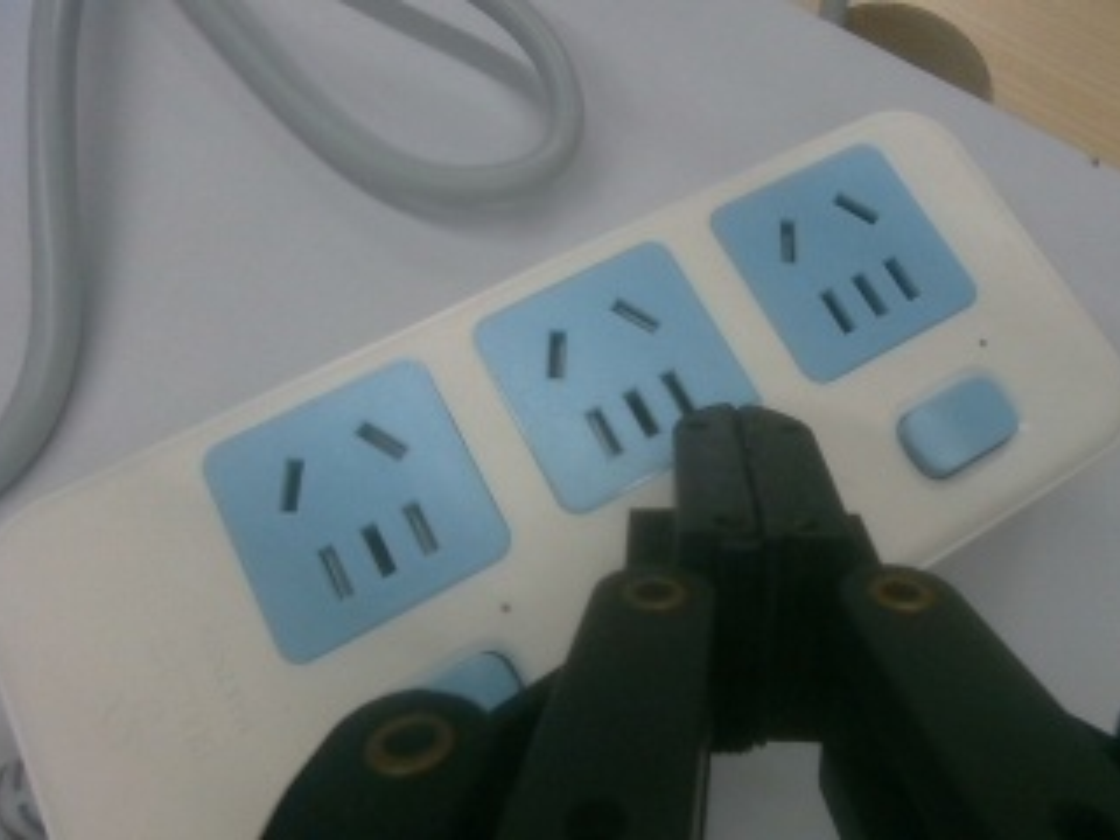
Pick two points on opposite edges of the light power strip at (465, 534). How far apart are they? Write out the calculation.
Actual size: about 16.4 cm
Opposite edges: (18, 736), (1053, 271)
Size in pixels = sqrt((1053 - 18)^2 + (736 - 271)^2) = 1135 px
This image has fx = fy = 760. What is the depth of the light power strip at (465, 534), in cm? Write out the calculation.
Depth = focal length * actual size / size in pixels = 760 * 16.4 / 1135 = 11.0 cm
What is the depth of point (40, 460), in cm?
13.4
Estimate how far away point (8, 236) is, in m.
0.146
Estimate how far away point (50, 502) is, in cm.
10.5
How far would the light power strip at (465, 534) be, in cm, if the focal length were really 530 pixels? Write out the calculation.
Depth = focal length * actual size / size in pixels = 530 * 16.4 / 1135 = 7.7 cm
